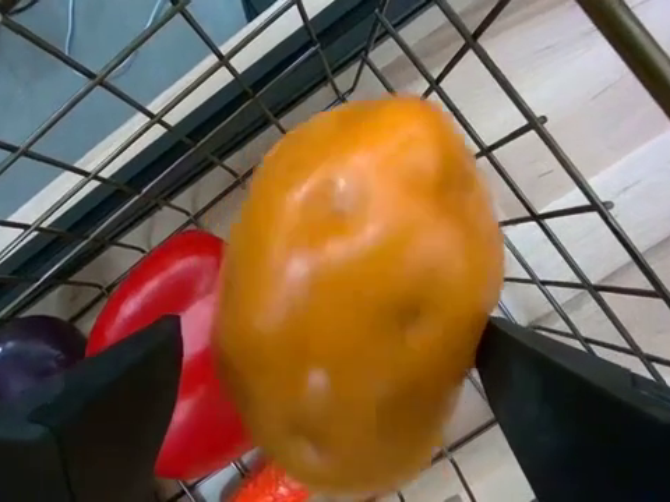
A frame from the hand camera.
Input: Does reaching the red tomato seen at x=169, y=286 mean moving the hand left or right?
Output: left
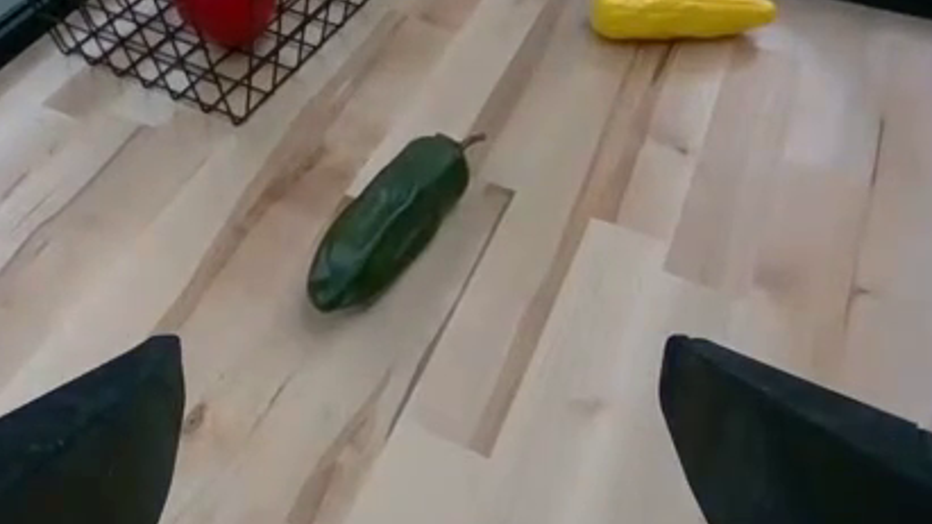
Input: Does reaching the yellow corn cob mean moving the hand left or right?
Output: right
